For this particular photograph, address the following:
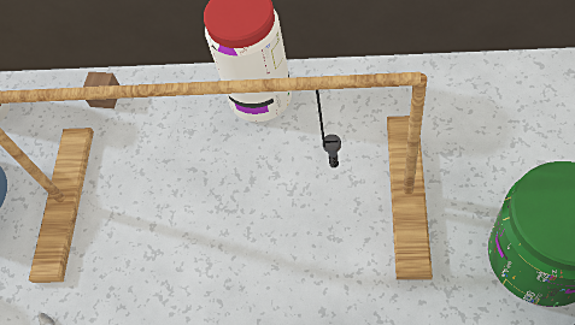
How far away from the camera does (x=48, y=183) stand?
0.593m

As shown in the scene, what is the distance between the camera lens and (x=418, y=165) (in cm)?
59.9

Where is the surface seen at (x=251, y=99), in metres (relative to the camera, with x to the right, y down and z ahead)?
(-0.034, -0.060, 0.613)

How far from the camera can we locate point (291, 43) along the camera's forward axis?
0.949 metres

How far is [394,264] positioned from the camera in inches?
22.47

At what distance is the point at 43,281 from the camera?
0.593m

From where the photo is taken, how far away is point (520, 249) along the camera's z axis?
483mm

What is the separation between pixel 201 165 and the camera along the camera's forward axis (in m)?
0.639

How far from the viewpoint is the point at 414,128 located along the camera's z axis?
0.486 m
